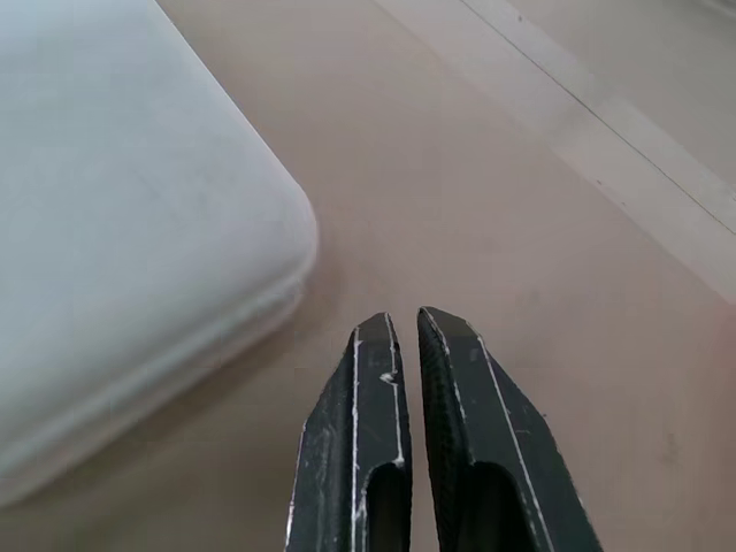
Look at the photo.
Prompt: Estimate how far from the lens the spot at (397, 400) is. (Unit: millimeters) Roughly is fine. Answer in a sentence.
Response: It's roughly 67mm from the lens.

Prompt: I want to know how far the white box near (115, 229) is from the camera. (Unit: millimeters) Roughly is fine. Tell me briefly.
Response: Close to 92mm.

